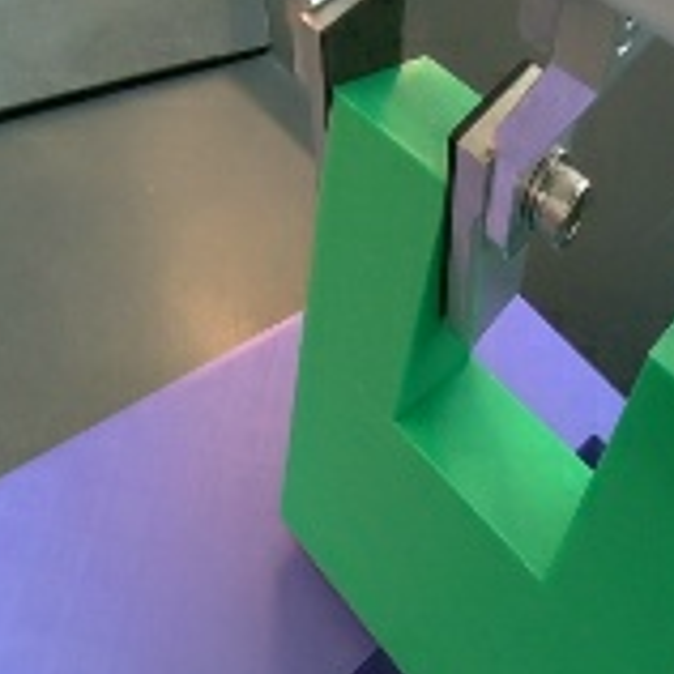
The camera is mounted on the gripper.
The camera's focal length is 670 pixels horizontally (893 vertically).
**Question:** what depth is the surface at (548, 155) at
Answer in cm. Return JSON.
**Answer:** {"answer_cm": 10.9}

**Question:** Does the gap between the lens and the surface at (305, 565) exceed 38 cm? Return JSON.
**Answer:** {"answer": false}

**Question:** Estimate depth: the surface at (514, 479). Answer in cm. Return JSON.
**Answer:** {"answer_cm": 14.1}

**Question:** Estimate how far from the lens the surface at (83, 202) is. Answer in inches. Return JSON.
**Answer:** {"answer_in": 14.4}

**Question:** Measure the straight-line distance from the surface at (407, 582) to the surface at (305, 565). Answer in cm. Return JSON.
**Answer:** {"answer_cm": 4.7}

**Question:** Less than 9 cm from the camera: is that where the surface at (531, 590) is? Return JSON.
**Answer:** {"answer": false}

